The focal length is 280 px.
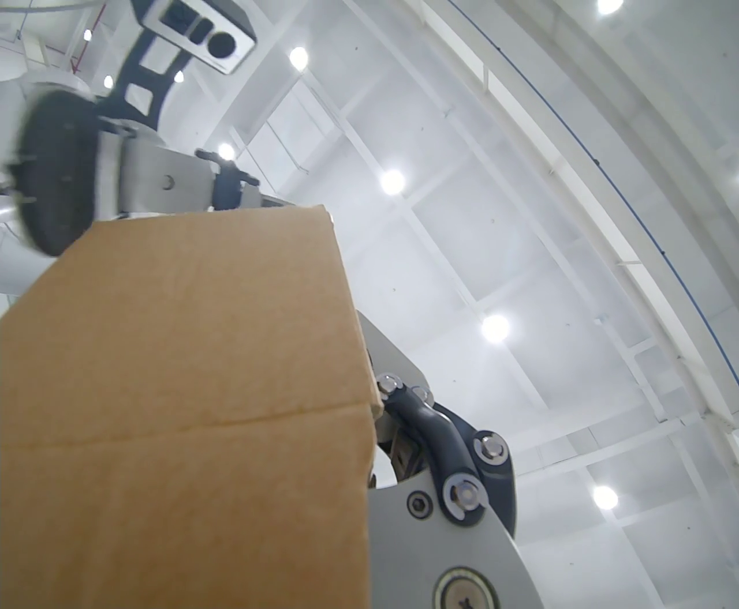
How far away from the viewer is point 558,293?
4762 mm

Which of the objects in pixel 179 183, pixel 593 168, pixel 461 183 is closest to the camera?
pixel 179 183

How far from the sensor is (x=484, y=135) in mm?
4497

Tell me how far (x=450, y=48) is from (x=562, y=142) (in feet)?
7.831

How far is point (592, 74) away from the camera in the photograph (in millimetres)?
3487

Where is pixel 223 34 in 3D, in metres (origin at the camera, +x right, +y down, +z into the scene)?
(-0.083, -0.169, 0.155)

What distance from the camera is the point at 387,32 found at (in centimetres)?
448.5

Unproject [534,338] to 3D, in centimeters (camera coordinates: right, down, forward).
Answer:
(327.0, 48.9, 510.5)

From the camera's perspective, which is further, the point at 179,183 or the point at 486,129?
the point at 486,129

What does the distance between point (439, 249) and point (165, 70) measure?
218.55 inches

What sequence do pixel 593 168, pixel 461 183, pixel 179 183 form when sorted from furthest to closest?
pixel 461 183 > pixel 593 168 > pixel 179 183

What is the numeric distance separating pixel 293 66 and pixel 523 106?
4404 mm

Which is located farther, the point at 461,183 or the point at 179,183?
the point at 461,183

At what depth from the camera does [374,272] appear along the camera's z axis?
6062 millimetres

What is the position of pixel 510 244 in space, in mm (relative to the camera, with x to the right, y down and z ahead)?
(2666, -1191, 4825)

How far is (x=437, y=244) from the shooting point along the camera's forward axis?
5349mm

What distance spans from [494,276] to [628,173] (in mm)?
2350

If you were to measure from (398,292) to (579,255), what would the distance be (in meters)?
3.273

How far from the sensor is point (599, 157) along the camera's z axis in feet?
12.178

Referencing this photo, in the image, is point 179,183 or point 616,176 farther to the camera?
point 616,176

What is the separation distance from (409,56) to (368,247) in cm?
337.8

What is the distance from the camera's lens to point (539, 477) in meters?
5.441

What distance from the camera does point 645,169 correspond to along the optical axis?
11.414 feet
